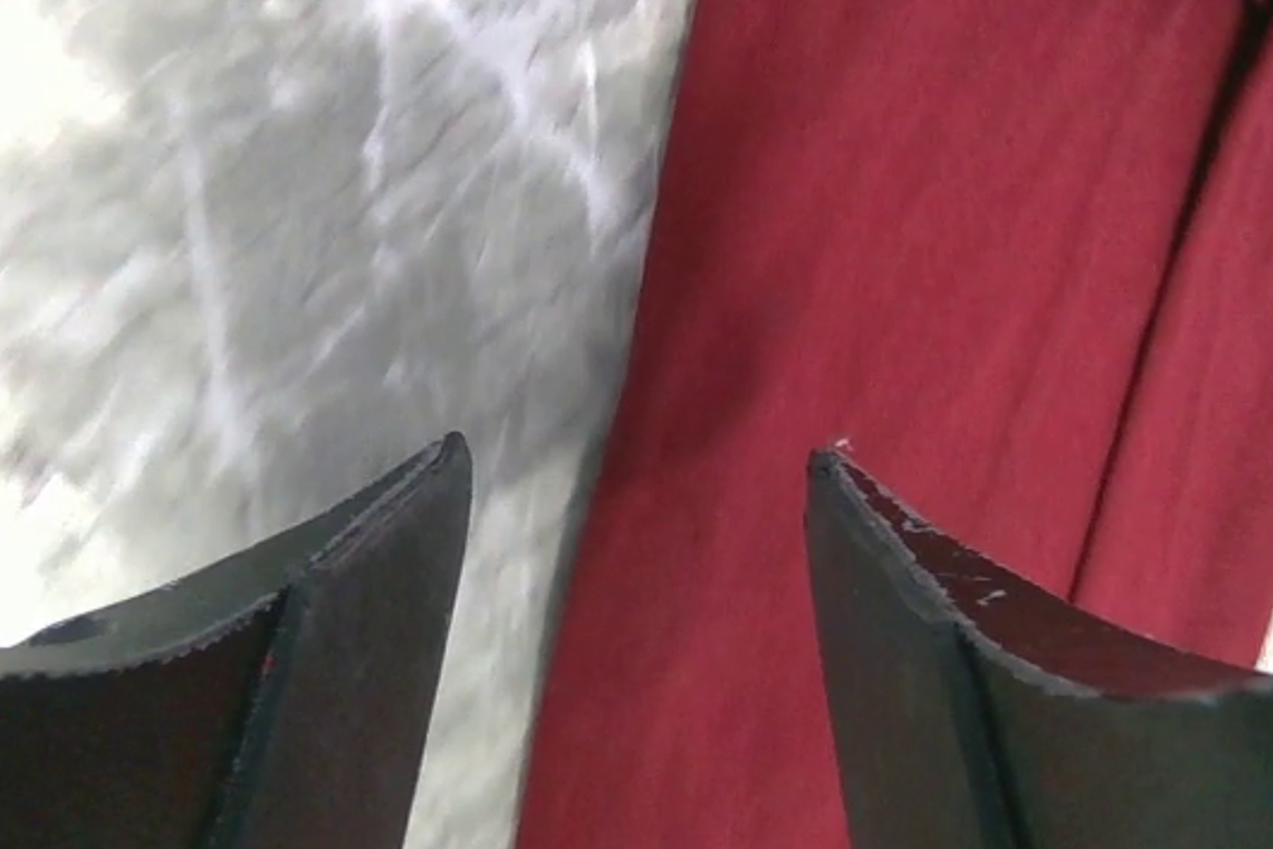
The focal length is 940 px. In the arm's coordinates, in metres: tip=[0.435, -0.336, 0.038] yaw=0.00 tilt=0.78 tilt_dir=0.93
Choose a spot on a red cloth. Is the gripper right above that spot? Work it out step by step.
Red cloth: pixel (1063, 99)
Where the gripper would land: (581, 428)
Offset right in the picture ≈ 0.103 m
Offset up in the picture ≈ 0.056 m
Picture right, in the arm's axes = (cos(yaw), sin(yaw)) = (cos(0.00), sin(0.00)) = (1.000, 0.000)
Picture up, in the arm's axes = (-sin(yaw), cos(yaw)) = (0.000, 1.000)
Move = offset right * picture right + offset up * picture up = 0.103 * (1.000, 0.000) + 0.056 * (0.000, 1.000) = (0.103, 0.056) m
Goal = tip + move = (0.435, -0.336) + (0.103, 0.056) = (0.538, -0.280) m
Distance to move = sqrt(0.103^2 + 0.056^2) = 0.117 m
Lined up (within 0.02 m)? 0.117 >= 0.02, so no
